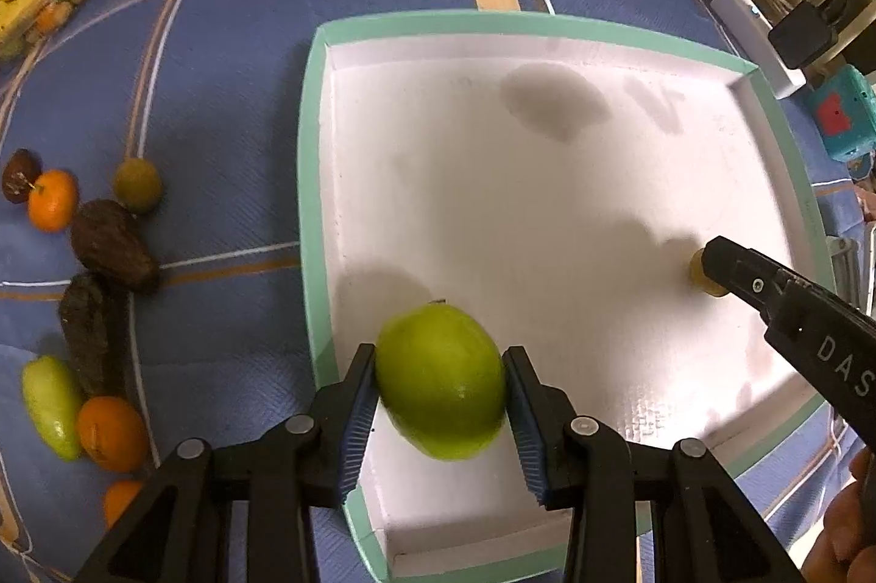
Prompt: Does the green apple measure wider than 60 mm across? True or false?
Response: false

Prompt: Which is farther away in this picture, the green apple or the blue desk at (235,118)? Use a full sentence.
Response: From the camera's viewpoint, the farther of the green apple and the blue desk is the blue desk.

